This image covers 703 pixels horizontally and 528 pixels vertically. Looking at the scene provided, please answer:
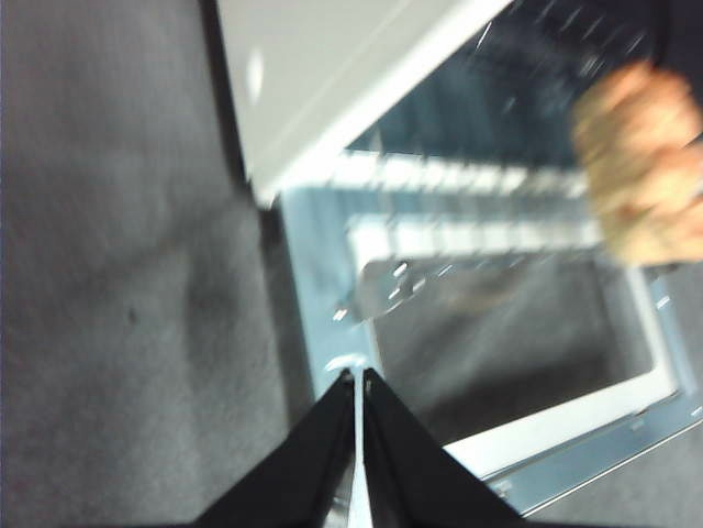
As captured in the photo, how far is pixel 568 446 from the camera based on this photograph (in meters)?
0.27

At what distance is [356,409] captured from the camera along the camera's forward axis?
0.331ft

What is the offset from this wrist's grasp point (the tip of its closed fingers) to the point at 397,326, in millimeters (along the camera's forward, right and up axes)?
(143, 21, -7)

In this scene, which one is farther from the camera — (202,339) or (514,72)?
(514,72)

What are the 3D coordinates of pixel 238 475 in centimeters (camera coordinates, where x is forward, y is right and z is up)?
(21.0, -5.1, -8.9)

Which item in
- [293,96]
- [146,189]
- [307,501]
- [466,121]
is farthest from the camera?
[466,121]

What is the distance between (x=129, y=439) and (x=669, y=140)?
0.892 feet

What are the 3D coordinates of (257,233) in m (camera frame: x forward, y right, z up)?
(0.246, -0.050, 0.015)

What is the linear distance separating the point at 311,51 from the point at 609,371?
32.1 centimetres

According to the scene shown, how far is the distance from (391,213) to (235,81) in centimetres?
9.6

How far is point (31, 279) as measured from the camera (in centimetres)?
19.0

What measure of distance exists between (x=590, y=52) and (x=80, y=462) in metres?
0.39

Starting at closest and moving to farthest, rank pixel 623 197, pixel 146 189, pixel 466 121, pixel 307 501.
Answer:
pixel 307 501 → pixel 146 189 → pixel 623 197 → pixel 466 121

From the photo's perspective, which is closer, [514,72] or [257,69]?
[257,69]

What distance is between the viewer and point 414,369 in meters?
0.27

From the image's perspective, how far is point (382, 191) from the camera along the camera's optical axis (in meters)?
0.26

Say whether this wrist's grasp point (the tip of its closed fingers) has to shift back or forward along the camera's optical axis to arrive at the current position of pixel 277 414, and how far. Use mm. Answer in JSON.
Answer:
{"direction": "forward", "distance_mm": 93}

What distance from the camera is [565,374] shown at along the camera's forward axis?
0.34 m

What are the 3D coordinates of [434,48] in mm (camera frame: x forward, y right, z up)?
(125, 19, 54)

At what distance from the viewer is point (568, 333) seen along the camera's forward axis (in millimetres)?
355

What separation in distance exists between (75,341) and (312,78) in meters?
0.13

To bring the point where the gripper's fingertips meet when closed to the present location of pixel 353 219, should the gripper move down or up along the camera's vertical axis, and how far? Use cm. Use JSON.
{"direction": "up", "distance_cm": 4.8}

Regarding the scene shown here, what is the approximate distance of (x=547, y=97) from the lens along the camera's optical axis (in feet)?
1.25

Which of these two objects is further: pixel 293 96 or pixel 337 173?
pixel 337 173

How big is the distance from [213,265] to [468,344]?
0.518ft

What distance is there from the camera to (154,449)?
19.6 cm

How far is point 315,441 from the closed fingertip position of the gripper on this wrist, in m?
0.05
